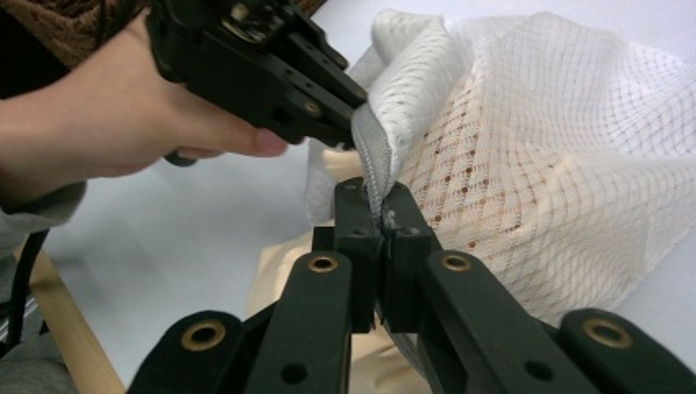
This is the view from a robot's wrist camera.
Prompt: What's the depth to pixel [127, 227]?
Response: About 311 millimetres.

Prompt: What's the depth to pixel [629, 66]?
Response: About 240 millimetres.

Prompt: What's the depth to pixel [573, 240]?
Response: About 162 millimetres.

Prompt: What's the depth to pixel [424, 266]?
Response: About 76 millimetres.

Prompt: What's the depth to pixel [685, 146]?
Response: About 208 millimetres.

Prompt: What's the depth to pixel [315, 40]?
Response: About 175 millimetres.

